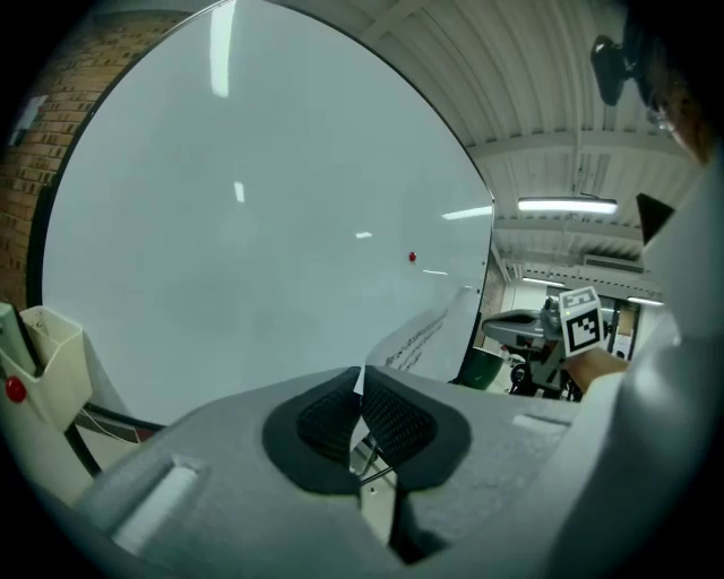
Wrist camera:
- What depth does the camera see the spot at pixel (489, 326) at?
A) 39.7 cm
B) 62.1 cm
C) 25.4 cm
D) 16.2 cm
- C
